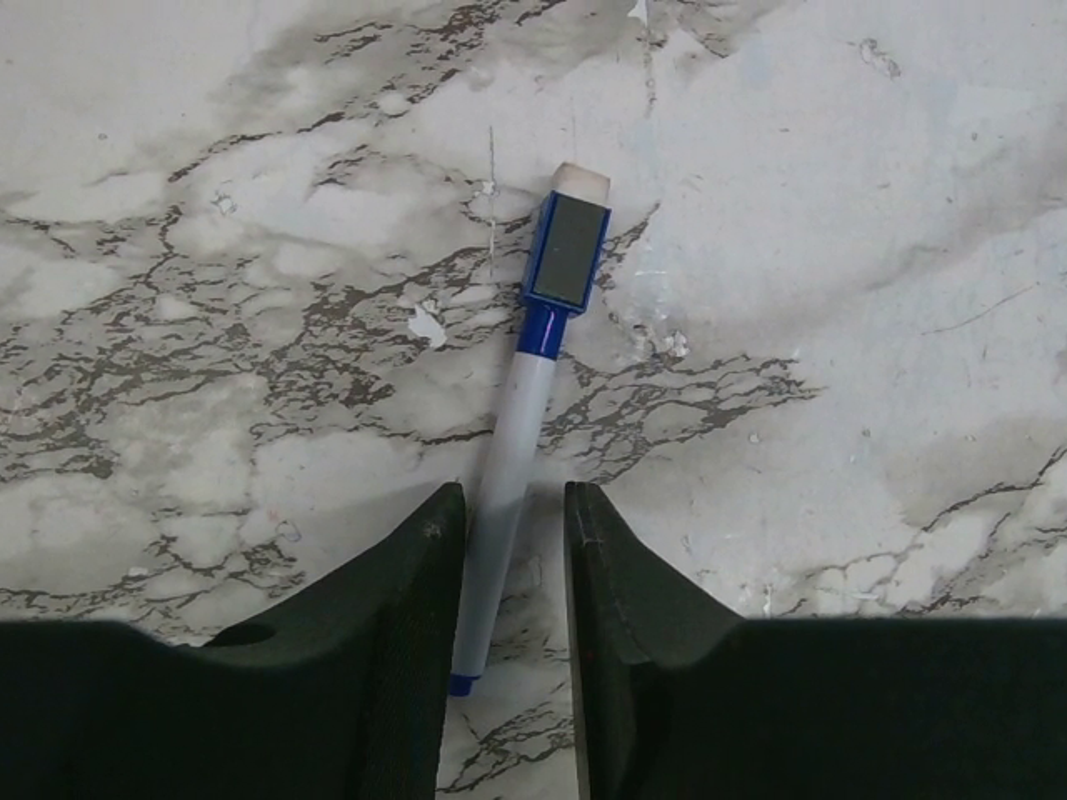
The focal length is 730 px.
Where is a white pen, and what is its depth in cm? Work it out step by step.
Pixel: (576, 212)
Edges: (462, 695), (584, 171)
Size in pixels = sqrt((584 - 462)^2 + (695 - 171)^2) = 538 px
Actual size ≈ 11.2 cm
Depth = focal length * actual size / size in pixels = 730 * 11.2 / 538 = 15.2 cm
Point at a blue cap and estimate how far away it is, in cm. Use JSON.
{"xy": [467, 684], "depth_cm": 15.0}
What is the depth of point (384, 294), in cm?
14.9
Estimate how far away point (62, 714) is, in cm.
3.2
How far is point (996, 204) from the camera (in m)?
0.18
